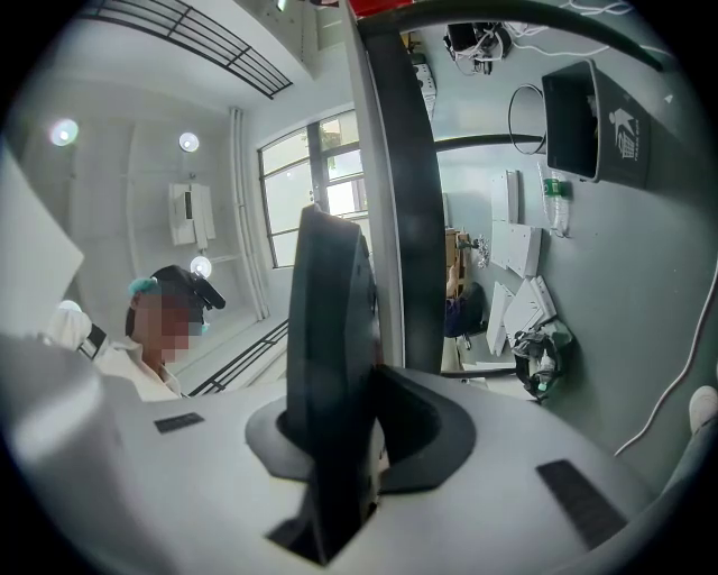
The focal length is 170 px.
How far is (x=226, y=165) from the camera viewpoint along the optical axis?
321.2 centimetres

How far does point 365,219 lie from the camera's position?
11.468 feet

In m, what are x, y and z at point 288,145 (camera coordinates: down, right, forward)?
(-3.501, -1.839, 3.413)

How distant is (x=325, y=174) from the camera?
11.177ft

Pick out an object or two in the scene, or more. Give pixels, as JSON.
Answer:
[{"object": "computer monitor", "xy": [325, 336]}]

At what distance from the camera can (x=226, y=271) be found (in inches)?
151.41

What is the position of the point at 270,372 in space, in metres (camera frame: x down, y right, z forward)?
(1.214, -1.227, 1.989)

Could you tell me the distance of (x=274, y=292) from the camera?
4451mm

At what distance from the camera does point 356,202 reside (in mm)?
3485

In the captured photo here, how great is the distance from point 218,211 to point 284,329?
3.537 metres

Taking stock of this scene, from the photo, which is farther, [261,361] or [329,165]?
[329,165]

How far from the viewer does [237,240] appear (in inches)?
148.49

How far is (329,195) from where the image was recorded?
3621 millimetres

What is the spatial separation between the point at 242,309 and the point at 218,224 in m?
2.485

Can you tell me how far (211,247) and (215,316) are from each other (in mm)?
1763

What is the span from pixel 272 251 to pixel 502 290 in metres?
5.002

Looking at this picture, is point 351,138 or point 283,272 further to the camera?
point 283,272
